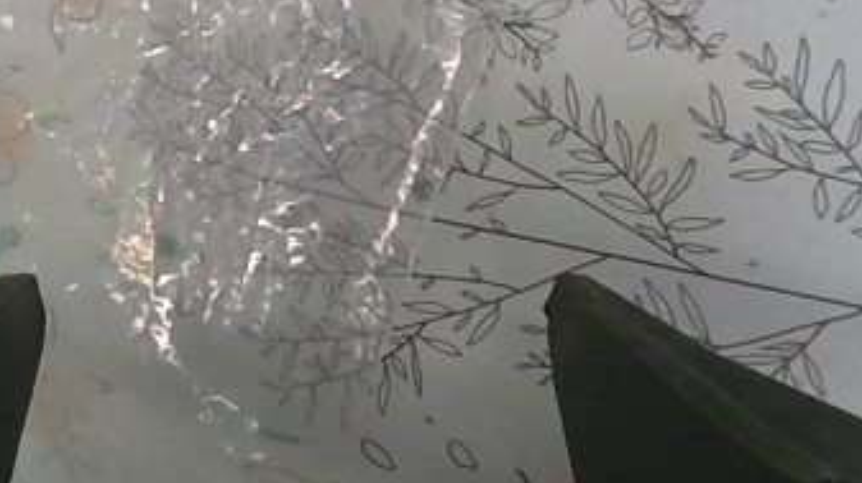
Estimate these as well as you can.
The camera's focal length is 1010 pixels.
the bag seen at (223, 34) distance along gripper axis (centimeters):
6.0
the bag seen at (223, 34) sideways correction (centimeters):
1.3 left
